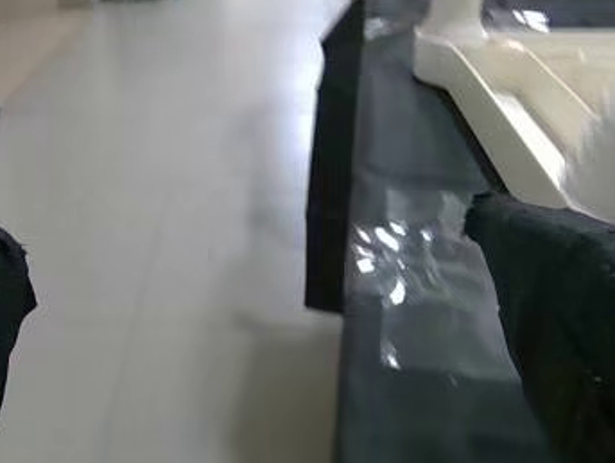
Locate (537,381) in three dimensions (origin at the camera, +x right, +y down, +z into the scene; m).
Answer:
(0.027, 0.018, 0.093)

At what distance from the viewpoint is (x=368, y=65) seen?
0.59 m

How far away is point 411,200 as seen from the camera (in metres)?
0.40

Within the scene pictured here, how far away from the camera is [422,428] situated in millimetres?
261

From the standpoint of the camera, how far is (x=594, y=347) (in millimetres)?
81

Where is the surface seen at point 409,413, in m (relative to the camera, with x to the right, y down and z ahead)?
(0.034, 0.063, 0.266)

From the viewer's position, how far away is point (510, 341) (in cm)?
10.0

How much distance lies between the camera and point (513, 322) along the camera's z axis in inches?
3.87

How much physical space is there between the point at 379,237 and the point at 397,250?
0.043 feet

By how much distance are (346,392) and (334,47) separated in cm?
70.1

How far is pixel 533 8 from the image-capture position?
29.13 inches

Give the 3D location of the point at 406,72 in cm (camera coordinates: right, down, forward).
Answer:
(7.7, -12.6, 57.7)

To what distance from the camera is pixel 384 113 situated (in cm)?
50.6

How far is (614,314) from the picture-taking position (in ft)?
0.26
